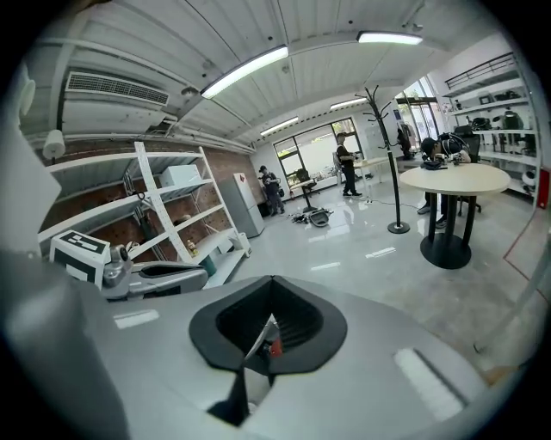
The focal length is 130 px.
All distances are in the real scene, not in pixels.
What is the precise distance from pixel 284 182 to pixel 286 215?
189.7 cm

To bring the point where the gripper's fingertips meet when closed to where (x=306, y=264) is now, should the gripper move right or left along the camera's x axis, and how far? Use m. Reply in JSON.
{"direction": "right", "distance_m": 0.373}

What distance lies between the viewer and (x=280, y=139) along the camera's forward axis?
4.508m

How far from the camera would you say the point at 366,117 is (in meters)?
3.407

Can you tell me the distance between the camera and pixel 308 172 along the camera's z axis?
4787 millimetres

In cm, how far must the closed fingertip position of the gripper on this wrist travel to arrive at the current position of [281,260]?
170.2

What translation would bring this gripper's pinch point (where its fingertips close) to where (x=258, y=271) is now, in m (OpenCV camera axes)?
(-0.225, 0.680, 1.561)

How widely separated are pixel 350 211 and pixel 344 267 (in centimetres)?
145.2

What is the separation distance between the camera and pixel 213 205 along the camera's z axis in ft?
8.300

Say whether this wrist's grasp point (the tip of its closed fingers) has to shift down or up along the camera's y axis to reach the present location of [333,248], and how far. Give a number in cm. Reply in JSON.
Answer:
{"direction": "down", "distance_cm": 34.6}

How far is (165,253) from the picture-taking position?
1372 mm

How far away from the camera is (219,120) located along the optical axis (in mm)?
2395

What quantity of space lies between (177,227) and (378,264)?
197.5cm

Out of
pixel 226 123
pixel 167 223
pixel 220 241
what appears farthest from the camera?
pixel 226 123

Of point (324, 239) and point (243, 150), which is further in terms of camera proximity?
point (243, 150)

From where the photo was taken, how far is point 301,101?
2.529 m

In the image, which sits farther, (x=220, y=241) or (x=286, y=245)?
(x=286, y=245)

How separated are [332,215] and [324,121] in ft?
12.515

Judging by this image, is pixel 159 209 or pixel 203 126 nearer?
pixel 159 209

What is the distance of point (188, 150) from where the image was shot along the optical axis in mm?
2129

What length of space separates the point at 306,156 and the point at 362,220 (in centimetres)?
363.1

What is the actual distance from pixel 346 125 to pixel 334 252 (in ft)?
15.877

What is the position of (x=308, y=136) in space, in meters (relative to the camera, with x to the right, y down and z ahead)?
(1.217, -3.016, 4.296)

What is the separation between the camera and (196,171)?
1549 mm

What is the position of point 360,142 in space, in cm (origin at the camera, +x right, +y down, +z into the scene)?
(305.8, -272.0, 383.2)

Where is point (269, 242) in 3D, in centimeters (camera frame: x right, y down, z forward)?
(-12.8, 48.3, 238.9)

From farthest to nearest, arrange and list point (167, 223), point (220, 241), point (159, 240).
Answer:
point (220, 241)
point (167, 223)
point (159, 240)
